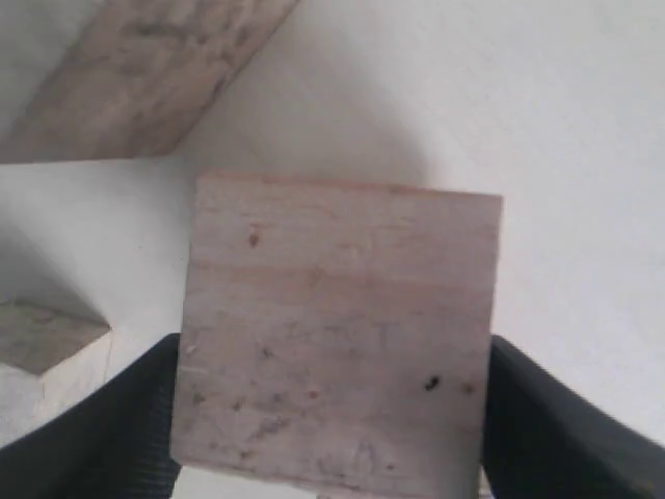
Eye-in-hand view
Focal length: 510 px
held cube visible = Y.
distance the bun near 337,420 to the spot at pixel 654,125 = Not visible.
